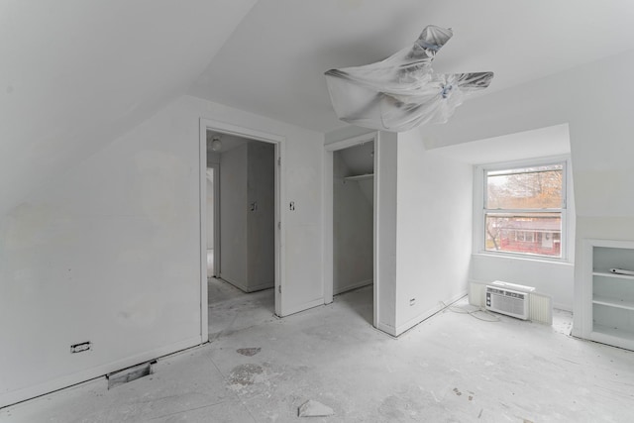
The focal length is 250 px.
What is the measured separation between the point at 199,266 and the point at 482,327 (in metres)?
2.90

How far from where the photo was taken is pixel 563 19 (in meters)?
1.32

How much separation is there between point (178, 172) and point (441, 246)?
116 inches

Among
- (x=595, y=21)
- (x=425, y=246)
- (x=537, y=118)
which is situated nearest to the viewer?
(x=595, y=21)

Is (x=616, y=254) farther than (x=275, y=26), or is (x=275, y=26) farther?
(x=616, y=254)

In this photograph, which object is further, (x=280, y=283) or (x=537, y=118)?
(x=280, y=283)

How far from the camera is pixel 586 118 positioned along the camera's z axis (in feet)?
6.19

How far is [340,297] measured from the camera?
3553mm

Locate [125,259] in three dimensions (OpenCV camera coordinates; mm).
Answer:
(-1473, 365, 1941)

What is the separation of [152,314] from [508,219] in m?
4.32

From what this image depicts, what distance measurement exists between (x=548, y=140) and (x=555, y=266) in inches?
65.0

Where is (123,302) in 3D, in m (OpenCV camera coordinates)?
(-1.48, 0.69, 1.92)

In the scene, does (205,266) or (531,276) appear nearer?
(205,266)

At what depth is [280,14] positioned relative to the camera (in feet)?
4.21

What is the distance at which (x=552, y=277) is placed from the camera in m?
3.09

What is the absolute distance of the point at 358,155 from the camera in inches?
144

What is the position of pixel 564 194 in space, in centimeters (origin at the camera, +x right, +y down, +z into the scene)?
(301, -21, 308)

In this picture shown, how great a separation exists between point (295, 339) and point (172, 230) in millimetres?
1486

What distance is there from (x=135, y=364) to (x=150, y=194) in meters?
1.32

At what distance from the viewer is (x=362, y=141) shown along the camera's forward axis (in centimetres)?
280

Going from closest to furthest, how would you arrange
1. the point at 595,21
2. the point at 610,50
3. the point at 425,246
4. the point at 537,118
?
1. the point at 595,21
2. the point at 610,50
3. the point at 537,118
4. the point at 425,246

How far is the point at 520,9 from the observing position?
126 centimetres

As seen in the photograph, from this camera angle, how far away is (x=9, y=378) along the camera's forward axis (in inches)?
62.2
